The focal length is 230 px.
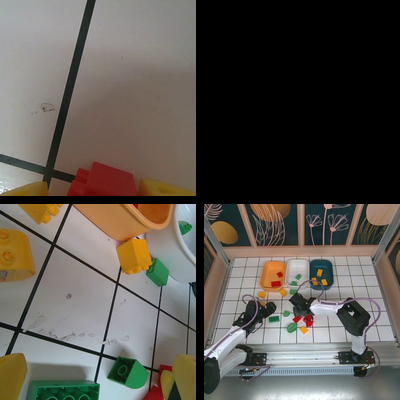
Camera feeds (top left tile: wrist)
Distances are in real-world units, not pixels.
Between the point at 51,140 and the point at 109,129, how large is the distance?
2.8 centimetres

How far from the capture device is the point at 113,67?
0.105 meters

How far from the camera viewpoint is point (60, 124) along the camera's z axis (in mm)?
106

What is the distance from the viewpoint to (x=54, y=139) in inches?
4.18

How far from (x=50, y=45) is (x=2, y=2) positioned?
0.104 ft

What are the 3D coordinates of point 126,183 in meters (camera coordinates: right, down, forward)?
(0.011, 0.034, 0.089)

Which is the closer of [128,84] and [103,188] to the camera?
[103,188]

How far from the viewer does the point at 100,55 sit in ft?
0.347

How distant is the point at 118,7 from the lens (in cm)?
10.6

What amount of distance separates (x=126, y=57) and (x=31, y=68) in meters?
0.045

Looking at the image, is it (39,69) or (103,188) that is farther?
(39,69)

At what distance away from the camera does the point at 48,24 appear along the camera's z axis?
107mm

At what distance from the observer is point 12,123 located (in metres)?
0.107

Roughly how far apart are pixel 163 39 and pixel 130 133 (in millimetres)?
45

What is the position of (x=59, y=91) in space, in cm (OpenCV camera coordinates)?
(-1.8, -0.3, 10.6)

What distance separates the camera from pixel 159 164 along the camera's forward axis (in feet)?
0.339

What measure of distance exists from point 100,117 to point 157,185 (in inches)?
1.53

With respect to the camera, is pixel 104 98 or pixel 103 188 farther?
pixel 104 98

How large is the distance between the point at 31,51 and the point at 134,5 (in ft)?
0.170

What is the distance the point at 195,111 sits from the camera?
0.103 meters

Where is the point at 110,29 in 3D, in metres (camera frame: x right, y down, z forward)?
(0.006, -0.031, 0.106)
